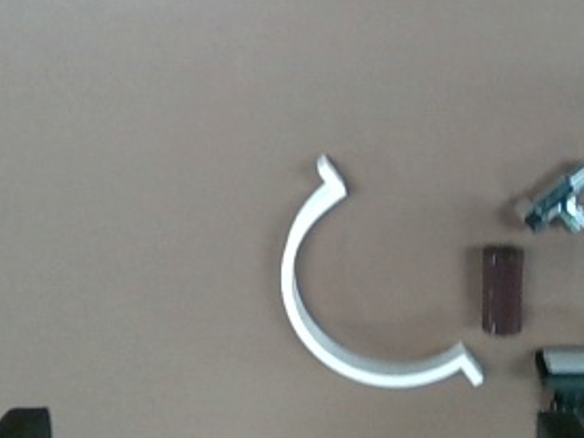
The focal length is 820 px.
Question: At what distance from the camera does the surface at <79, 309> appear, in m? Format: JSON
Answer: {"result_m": 0.637}

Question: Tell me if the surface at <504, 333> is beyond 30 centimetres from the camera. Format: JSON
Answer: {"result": true}

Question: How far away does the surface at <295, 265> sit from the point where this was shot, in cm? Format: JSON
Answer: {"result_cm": 61.3}

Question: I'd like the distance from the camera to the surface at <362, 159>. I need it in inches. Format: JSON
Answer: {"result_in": 23.1}

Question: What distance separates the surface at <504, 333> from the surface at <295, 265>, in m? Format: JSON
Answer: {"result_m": 0.159}

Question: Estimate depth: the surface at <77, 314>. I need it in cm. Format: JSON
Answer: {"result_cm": 63.8}

